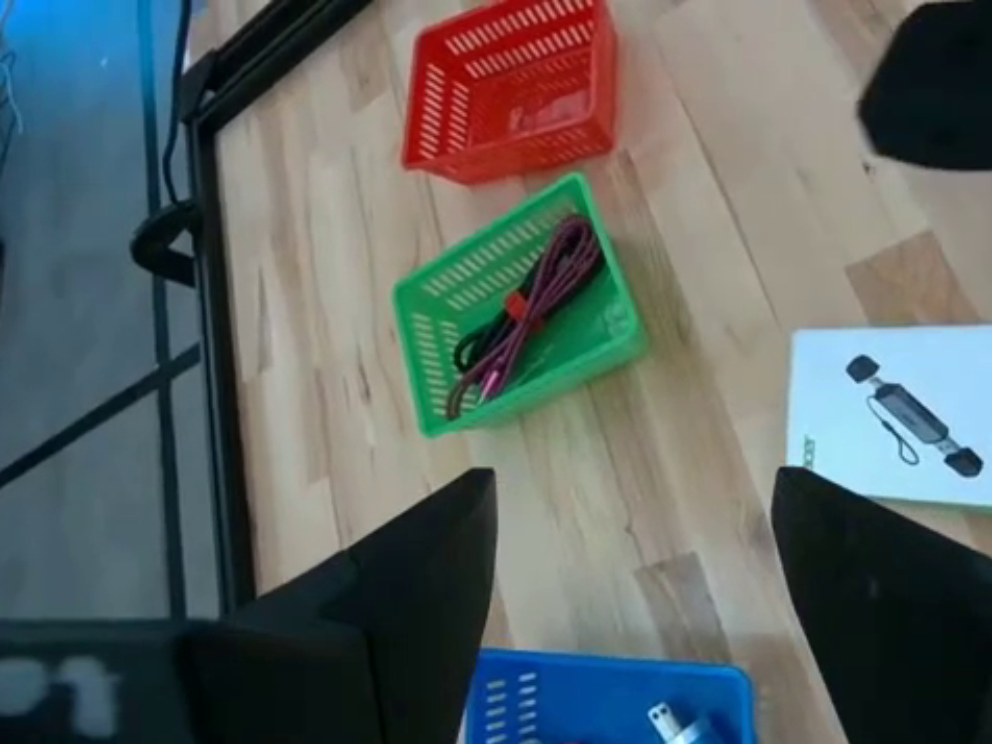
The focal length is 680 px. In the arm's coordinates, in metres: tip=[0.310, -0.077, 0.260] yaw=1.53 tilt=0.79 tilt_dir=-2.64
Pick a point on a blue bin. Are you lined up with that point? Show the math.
Blue bin: pixel (590, 695)
Spot straight below the gripper: (851, 565)
Error right in the picture ≈ -0.144 m
Error up in the picture ≈ -0.066 m
Picture right, in the arm's axes = (cos(yaw), sin(yaw)) = (cos(1.53), sin(1.53)) = (0.041, 0.999)
Picture up, in the arm's axes = (-sin(yaw), cos(yaw)) = (-0.999, 0.041)
Move = error right * picture right + error up * picture up = -0.144 * (0.041, 0.999) + (-0.066) * (-0.999, 0.041) = (0.060, -0.147) m
New position = tip + move = (0.310, -0.077) + (0.060, -0.147) = (0.370, -0.224) m
Length of the move = sqrt(0.060^2 + (-0.147)^2) = 0.159 m
Lined up (within 0.02 m)? 0.159 >= 0.02, so no
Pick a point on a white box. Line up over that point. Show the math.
White box: pixel (924, 403)
Spot straight below the gripper: (851, 565)
Error right in the picture ≈ 0.044 m
Error up in the picture ≈ 0.074 m
Picture right, in the arm's axes = (cos(yaw), sin(yaw)) = (cos(1.53), sin(1.53)) = (0.041, 0.999)
Picture up, in the arm's axes = (-sin(yaw), cos(yaw)) = (-0.999, 0.041)
Move = error right * picture right + error up * picture up = 0.044 * (0.041, 0.999) + 0.074 * (-0.999, 0.041) = (-0.072, 0.047) m
New position = tip + move = (0.310, -0.077) + (-0.072, 0.047) = (0.238, -0.030) m
Length of the move = sqrt((-0.072)^2 + 0.047^2) = 0.086 m
Lined up before the move (within 0.02 m)? 0.086 >= 0.02, so no
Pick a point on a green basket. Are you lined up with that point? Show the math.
Green basket: pixel (453, 292)
Spot straight below the gripper: (851, 565)
Error right in the picture ≈ -0.231 m
Error up in the picture ≈ 0.185 m
Picture right, in the arm's axes = (cos(yaw), sin(yaw)) = (cos(1.53), sin(1.53)) = (0.041, 0.999)
Picture up, in the arm's axes = (-sin(yaw), cos(yaw)) = (-0.999, 0.041)
Move = error right * picture right + error up * picture up = -0.231 * (0.041, 0.999) + 0.185 * (-0.999, 0.041) = (-0.194, -0.223) m
New position = tip + move = (0.310, -0.077) + (-0.194, -0.223) = (0.116, -0.300) m
Length of the move = sqrt((-0.194)^2 + (-0.223)^2) = 0.296 m
Lined up (within 0.02 m)? 0.296 >= 0.02, so no
